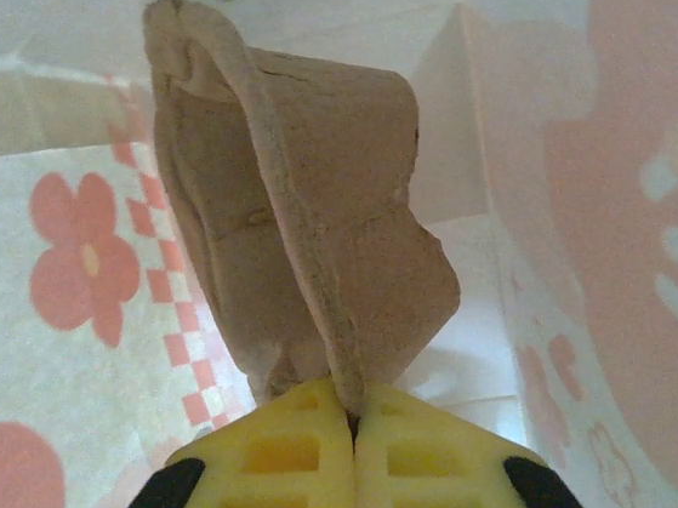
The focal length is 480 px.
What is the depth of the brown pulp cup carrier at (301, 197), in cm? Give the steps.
Real size ≈ 6.5 cm
Edges: (267, 51), (351, 411)
Apparent size = √((351 − 267)² + (411 − 51)²) = 370 px
Distance from the camera = focal length × real size / apparent size = 480 × 6.5 / 370 = 8.4 cm
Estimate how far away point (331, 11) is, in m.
0.222
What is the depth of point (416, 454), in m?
0.071
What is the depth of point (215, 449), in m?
0.066
